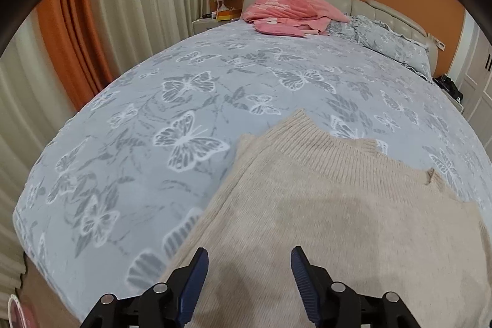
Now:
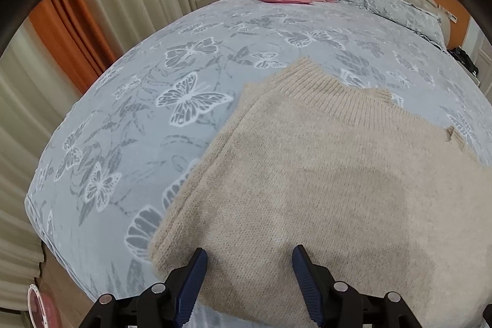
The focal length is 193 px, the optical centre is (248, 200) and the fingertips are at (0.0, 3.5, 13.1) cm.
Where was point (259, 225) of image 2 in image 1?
[254, 277]
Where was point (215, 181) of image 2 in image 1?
[215, 236]
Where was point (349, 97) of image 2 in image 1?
[338, 151]
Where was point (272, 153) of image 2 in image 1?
[267, 212]
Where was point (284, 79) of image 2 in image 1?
[280, 135]
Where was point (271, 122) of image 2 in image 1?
[267, 181]
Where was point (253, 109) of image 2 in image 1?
[251, 168]
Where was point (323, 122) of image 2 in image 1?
[313, 181]
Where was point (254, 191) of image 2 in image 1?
[250, 246]
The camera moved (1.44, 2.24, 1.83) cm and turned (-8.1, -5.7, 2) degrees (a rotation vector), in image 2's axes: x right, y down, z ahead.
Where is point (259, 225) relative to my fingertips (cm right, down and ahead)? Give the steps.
Same point in image 1: (254, 277)
Lens distortion: too large to triangulate
Depth ≈ 12.7 cm
Right of the camera = (x - centre x) * depth / focal length = (259 - 248) * 12.7 / 193 = 0.7 cm
Down from the camera = (y - centre y) * depth / focal length = (225 - 200) * 12.7 / 193 = 1.6 cm
Offset = (right, down, depth) - fingertips = (0.7, 1.6, 12.7) - (0.0, 3.5, 13.1) = (0.7, -1.9, -0.4) cm
Between the fingers? no
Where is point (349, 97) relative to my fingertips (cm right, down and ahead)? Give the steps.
Same point in image 1: (338, 151)
Lens distortion: too large to triangulate
Depth ≈ 16.5 cm
Right of the camera ≈ 10.9 cm
Down from the camera ≈ -11.1 cm
Offset = (right, down, depth) - fingertips = (10.9, -11.1, 16.5) - (0.0, 3.5, 13.1) = (10.9, -14.6, 3.4) cm
Between the fingers? no
